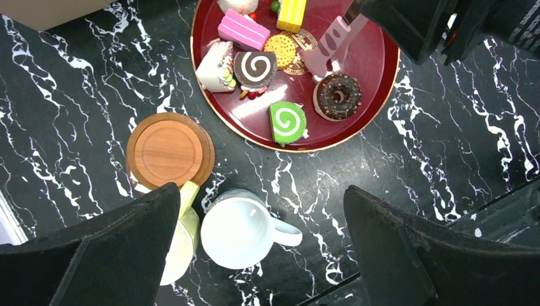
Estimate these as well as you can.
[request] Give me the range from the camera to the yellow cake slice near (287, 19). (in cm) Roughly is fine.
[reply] 38 cm.
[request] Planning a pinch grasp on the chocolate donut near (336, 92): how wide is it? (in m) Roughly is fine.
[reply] 0.07 m.
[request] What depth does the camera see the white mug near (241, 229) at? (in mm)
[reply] 341 mm.
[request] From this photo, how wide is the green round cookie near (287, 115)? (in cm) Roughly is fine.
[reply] 5 cm.
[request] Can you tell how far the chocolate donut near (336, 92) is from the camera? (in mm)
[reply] 399 mm.
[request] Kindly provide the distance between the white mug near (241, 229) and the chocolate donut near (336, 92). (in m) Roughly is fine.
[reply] 0.23 m.
